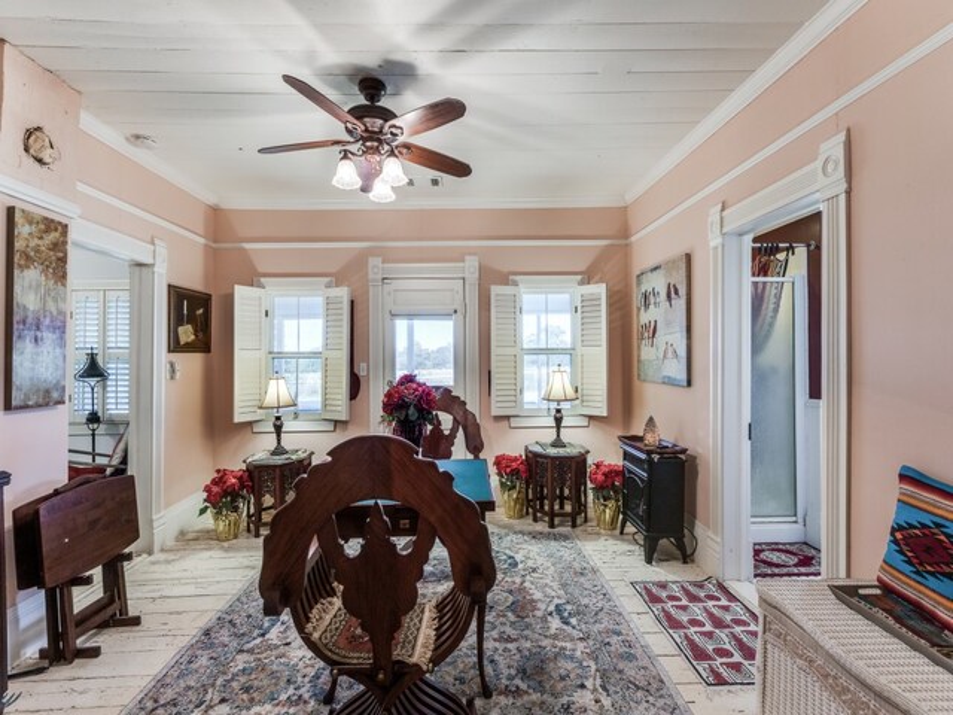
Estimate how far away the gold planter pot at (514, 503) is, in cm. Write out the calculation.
Opposite edges: (518, 482), (518, 519)
True size ≈ 31.6 cm
Size in the image = 519 − 482 = 37 px
Focal length ≈ 460 px
Depth = focal length × true size ÷ size in the image = 460 × 31.6 ÷ 37 = 392.9 cm
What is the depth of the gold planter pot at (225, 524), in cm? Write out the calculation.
Opposite edges: (212, 521), (242, 521)
True size ≈ 23.1 cm
Size in the image = 242 − 212 = 30 px
Depth = focal length × true size ÷ size in the image = 460 × 23.1 ÷ 30 = 354.2 cm
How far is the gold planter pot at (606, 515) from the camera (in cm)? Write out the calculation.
Opposite edges: (607, 500), (607, 531)
True size ≈ 24.8 cm
Size in the image = 531 − 500 = 31 px
Depth = focal length × true size ÷ size in the image = 460 × 24.8 ÷ 31 = 368.0 cm
